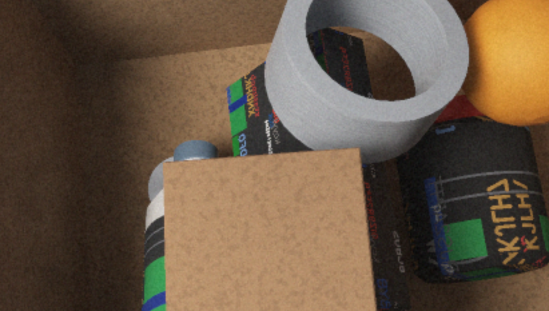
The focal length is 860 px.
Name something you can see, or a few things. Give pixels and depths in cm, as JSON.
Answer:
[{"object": "jar", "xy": [473, 199], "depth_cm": 51.1}, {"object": "box", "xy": [269, 279], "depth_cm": 38.7}]

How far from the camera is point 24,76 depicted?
1.622 ft

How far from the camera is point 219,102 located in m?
0.625

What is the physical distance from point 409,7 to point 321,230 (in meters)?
0.144

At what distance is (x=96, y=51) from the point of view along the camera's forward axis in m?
0.614

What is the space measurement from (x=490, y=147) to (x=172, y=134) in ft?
0.749

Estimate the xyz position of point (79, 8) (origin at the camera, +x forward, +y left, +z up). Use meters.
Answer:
(0.546, 0.125, 0.094)

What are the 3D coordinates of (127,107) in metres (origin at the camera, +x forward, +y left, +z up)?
(0.626, 0.108, 0.035)

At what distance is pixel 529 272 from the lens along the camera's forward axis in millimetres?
585

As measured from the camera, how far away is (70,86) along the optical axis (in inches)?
23.79

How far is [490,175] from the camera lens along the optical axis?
0.514 meters

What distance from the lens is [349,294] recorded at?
1.259ft

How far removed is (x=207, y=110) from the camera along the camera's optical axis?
24.54 inches

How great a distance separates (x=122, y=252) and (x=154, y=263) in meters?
0.112
